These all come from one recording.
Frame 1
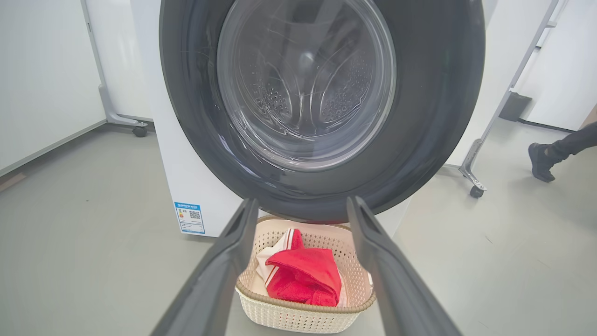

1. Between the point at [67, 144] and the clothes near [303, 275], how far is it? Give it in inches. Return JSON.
{"estimate_in": 42.7}
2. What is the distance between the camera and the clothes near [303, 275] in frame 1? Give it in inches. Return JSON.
{"estimate_in": 17.6}
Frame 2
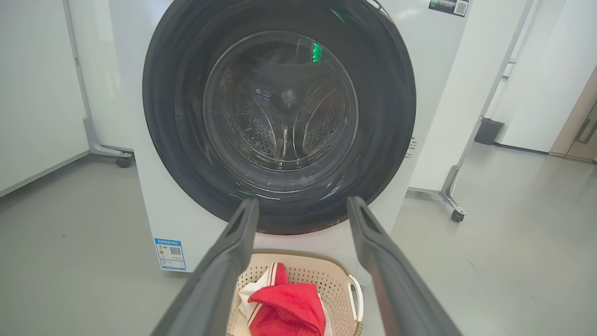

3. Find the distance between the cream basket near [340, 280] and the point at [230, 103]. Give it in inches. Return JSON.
{"estimate_in": 17.0}
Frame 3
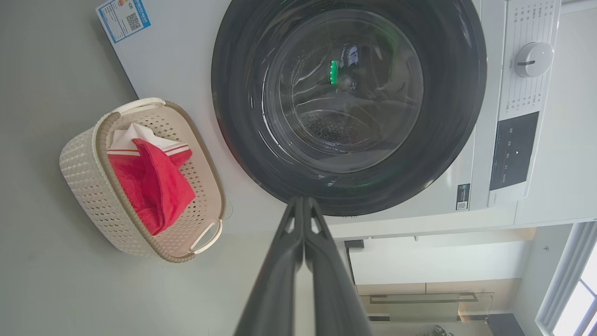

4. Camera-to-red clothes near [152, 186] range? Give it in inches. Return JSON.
{"estimate_in": 14.9}
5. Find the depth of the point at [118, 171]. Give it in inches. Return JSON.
{"estimate_in": 14.2}
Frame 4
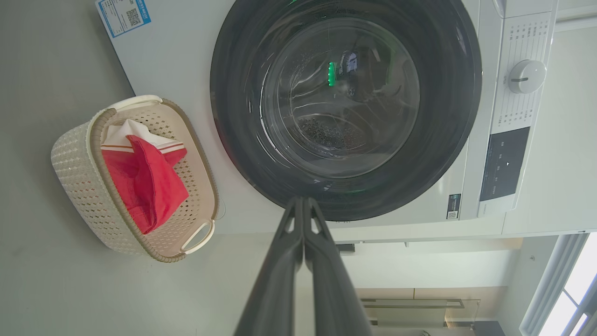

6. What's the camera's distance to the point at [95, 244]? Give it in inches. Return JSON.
{"estimate_in": 16.2}
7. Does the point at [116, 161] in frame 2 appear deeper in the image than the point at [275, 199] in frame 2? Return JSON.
{"estimate": true}
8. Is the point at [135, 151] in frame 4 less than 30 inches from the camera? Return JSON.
{"estimate": true}
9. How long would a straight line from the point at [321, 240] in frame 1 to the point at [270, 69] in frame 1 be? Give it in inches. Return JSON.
{"estimate_in": 15.2}
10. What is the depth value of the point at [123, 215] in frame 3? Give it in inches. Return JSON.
{"estimate_in": 13.2}
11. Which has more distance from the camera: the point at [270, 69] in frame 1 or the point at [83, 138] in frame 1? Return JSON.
{"estimate": "point at [83, 138] in frame 1"}
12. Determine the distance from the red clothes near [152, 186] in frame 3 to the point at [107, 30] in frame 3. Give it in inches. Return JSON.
{"estimate_in": 12.5}
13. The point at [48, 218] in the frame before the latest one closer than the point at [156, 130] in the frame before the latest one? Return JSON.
{"estimate": true}
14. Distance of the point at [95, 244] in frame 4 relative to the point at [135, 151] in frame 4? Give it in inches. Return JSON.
{"estimate_in": 8.1}
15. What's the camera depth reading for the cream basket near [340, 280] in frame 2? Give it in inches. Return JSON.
{"estimate_in": 19.4}
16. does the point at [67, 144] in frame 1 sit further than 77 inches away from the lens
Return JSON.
{"estimate": false}
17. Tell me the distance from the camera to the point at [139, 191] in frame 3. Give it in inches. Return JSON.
{"estimate_in": 14.8}
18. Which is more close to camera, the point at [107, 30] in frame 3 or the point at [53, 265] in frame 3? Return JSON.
{"estimate": "point at [53, 265] in frame 3"}
